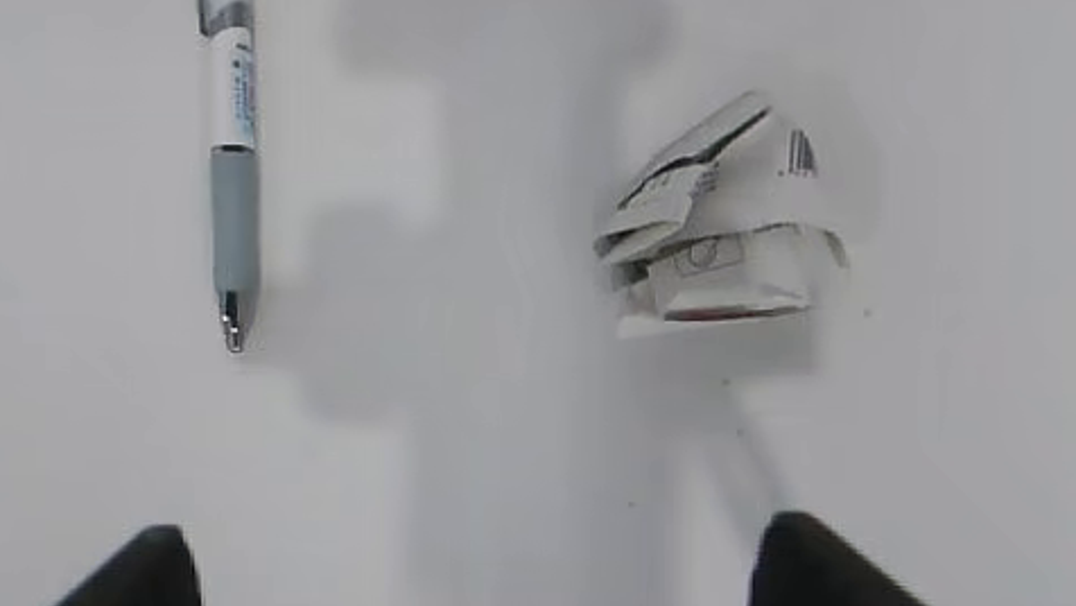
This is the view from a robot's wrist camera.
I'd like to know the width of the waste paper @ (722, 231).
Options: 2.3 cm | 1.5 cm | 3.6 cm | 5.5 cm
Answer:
5.5 cm
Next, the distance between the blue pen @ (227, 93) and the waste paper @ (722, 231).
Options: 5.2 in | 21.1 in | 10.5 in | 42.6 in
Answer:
5.2 in
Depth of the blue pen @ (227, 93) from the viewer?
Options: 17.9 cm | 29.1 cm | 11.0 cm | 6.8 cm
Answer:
29.1 cm
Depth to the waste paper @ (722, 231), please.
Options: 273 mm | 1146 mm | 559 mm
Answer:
273 mm
